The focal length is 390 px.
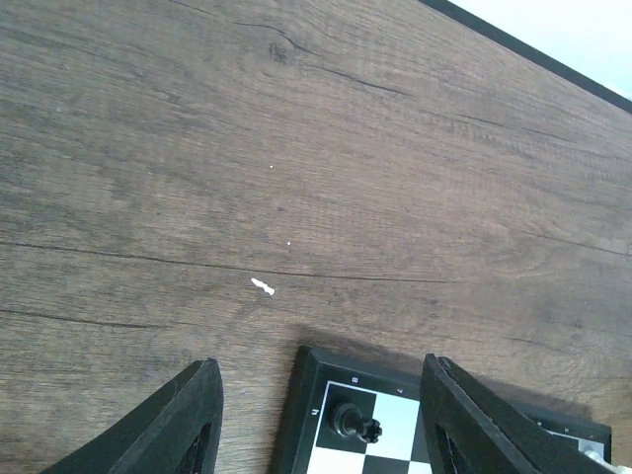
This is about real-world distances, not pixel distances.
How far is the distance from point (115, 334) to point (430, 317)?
191mm

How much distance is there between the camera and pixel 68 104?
0.599 ft

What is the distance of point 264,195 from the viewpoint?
8.72 inches

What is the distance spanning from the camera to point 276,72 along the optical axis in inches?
9.32

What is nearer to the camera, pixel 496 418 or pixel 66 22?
pixel 496 418

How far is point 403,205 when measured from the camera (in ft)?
0.877

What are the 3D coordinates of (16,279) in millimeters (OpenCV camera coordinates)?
(-130, 17, 164)

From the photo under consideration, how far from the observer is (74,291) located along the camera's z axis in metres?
0.173

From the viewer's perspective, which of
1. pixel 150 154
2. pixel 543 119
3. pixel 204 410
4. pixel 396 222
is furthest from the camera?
pixel 543 119

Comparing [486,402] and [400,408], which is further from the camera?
[400,408]

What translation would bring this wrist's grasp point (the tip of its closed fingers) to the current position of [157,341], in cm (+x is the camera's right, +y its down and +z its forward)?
(-7.9, 1.4, 9.0)

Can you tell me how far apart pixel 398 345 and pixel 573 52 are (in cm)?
37.5

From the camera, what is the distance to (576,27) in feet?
1.204

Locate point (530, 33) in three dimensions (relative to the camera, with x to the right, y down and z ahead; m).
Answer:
(0.208, -0.204, 0.377)

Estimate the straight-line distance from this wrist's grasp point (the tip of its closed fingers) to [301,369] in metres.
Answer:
0.116

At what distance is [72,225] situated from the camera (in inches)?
6.94

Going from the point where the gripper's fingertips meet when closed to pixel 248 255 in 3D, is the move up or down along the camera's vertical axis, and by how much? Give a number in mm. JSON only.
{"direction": "up", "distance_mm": 26}

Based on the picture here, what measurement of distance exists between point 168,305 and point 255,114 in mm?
118

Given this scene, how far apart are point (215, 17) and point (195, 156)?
87 millimetres

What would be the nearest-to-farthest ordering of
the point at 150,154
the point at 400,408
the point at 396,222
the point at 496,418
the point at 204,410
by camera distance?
the point at 496,418
the point at 204,410
the point at 150,154
the point at 400,408
the point at 396,222

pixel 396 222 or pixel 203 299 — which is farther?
pixel 396 222

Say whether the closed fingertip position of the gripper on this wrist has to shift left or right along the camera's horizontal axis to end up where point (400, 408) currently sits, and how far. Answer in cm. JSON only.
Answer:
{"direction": "right", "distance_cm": 4.6}

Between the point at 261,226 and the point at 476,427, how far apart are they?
17.1cm

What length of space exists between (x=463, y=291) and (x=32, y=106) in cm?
27.8

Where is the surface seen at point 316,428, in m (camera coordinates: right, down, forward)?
(-0.002, 0.096, 0.197)

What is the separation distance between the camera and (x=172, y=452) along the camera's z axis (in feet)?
0.216

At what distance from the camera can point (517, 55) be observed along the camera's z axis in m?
0.358
